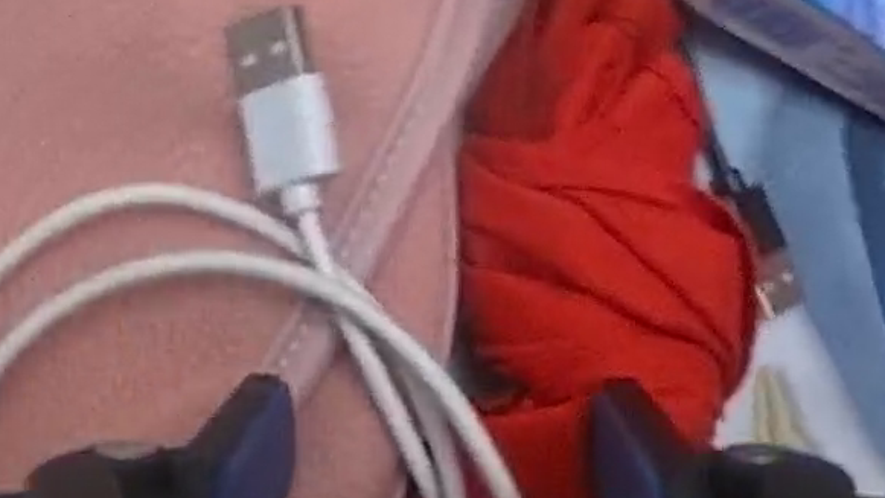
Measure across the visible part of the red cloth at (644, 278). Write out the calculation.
Real size ≈ 4.8 cm
Endpoints: (460, 308), (752, 262)
Apparent size = √((752 − 460)² + (308 − 262)²) = 296 px
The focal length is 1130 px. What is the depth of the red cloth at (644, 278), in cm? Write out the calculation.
Depth = focal length × real size ÷ apparent size = 1130 × 4.8 ÷ 296 = 18.3 cm
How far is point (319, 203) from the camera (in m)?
0.171
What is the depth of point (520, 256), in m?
0.178
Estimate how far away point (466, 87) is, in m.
0.189
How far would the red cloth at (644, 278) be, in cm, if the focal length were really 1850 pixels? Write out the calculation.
Depth = focal length × real size ÷ apparent size = 1850 × 4.8 ÷ 296 = 30.0 cm
